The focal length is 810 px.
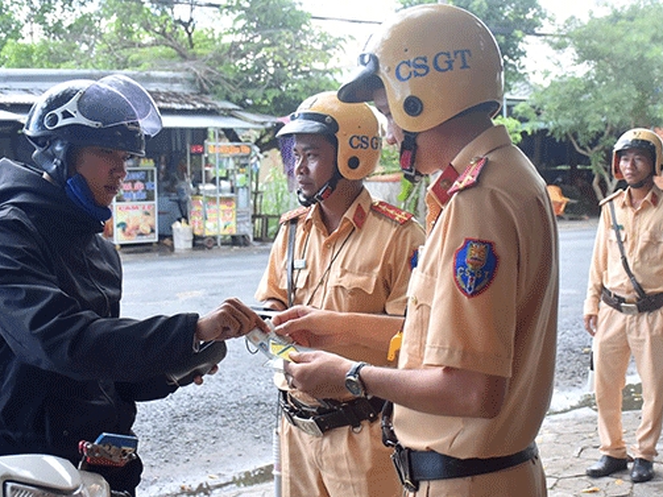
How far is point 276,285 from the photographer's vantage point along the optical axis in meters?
3.43

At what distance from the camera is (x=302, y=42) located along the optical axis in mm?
18223

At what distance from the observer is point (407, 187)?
11.5 meters

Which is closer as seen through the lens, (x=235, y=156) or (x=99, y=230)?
(x=99, y=230)

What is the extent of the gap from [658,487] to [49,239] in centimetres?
403

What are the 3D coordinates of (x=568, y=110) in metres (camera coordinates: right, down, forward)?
(6.32, -3.69, 21.86)

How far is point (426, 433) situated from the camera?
2056 millimetres

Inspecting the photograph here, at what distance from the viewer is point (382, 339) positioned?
306cm

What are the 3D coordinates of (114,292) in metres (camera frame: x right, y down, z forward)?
(-0.71, 0.14, 2.62)

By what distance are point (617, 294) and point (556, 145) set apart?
2127 centimetres

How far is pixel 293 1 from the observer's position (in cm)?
1811

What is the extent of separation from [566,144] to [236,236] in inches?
509

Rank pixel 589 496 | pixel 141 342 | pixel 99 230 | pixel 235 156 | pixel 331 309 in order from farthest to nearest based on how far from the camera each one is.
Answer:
pixel 235 156 → pixel 589 496 → pixel 331 309 → pixel 99 230 → pixel 141 342

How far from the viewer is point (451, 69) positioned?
2035mm

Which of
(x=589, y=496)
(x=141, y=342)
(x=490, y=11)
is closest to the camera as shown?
(x=141, y=342)

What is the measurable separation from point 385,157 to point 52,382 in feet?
44.4

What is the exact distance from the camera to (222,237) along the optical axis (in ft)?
55.6

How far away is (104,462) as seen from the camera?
230cm

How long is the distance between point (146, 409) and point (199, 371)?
12.5ft

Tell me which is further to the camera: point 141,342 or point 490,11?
point 490,11

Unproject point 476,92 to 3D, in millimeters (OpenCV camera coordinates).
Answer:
(364, -391, 2054)

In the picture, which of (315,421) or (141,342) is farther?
(315,421)

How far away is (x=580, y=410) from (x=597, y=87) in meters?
17.1
